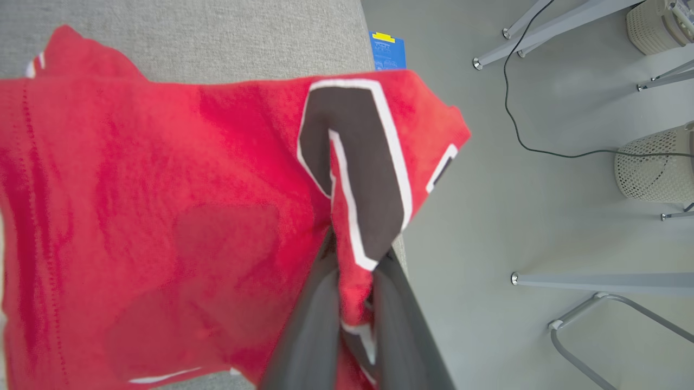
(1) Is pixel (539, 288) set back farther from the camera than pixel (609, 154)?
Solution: no
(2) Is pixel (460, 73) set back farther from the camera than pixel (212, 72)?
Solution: yes
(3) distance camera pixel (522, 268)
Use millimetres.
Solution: 1047 millimetres
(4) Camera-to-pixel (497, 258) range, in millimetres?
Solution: 967 millimetres
